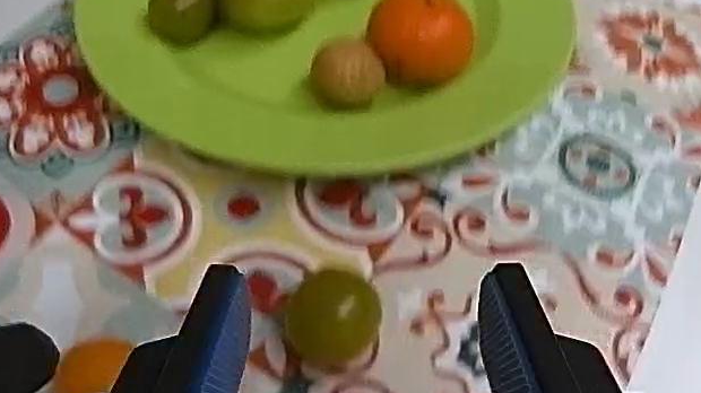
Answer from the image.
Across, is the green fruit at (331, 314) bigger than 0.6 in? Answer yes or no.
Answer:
yes
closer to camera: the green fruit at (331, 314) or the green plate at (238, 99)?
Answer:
the green fruit
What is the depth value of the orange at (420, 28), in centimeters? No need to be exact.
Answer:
around 26 cm
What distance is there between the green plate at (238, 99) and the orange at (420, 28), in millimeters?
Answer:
around 73 mm
